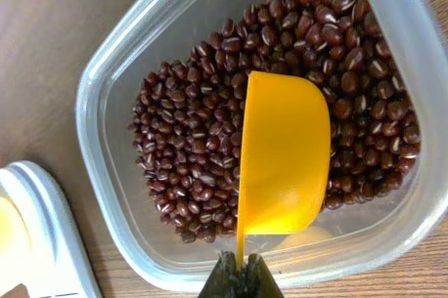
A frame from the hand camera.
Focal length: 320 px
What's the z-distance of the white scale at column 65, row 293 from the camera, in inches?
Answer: 13.7
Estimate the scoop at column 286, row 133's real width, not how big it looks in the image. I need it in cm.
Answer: 2.9
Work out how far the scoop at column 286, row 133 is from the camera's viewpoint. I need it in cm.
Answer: 10.2
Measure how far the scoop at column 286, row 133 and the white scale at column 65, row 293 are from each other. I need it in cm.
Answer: 36.2
